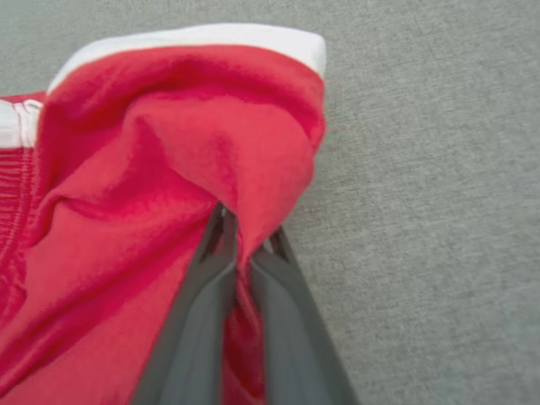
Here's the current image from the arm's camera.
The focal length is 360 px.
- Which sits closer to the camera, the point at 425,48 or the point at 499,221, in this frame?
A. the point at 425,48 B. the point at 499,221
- B
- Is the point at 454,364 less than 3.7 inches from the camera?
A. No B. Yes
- A
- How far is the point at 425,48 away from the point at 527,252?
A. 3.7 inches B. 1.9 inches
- A
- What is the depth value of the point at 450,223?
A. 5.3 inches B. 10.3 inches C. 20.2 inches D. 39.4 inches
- A
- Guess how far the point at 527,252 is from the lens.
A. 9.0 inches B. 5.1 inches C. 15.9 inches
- B
